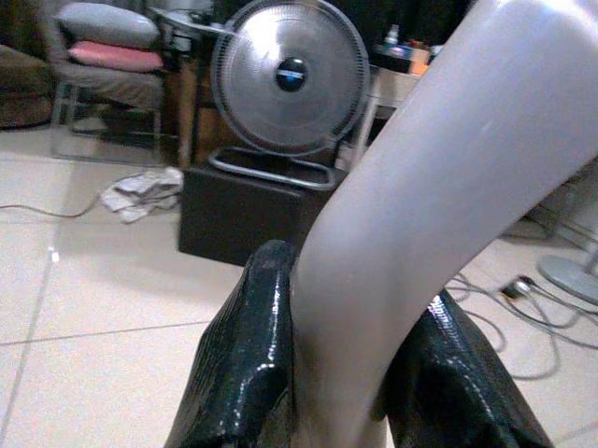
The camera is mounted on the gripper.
How far does the spot at <510, 311> sit from the fan seen at <290, 79>?
Answer: 991 mm
Let me check the distance from the spot at <390, 359> to the spot at <270, 299>.
Answer: 22 mm
For this image, determine the depth of the fan seen at <290, 79>.
Answer: 986 mm
The spot at <42, 285> or the spot at <300, 299>, which one's closer?
Answer: The spot at <300, 299>
depth of the spot at <510, 311>
Answer: 1210 mm
The spot at <300, 299> from the spot at <32, 409>, distance?
Answer: 877 mm
Which is the far one, the spot at <32, 409> or the spot at <130, 209>?
Answer: The spot at <130, 209>
